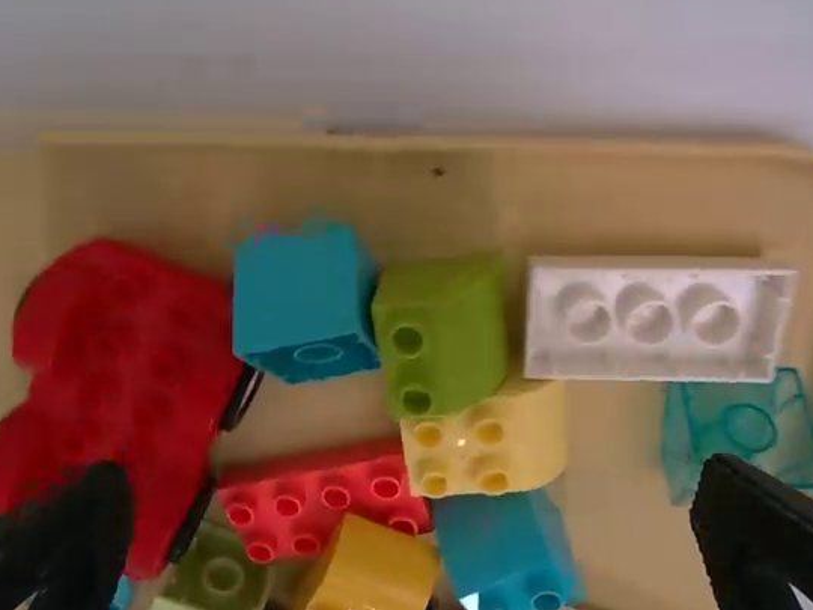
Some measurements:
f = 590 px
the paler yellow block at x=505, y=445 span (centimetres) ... 4.5
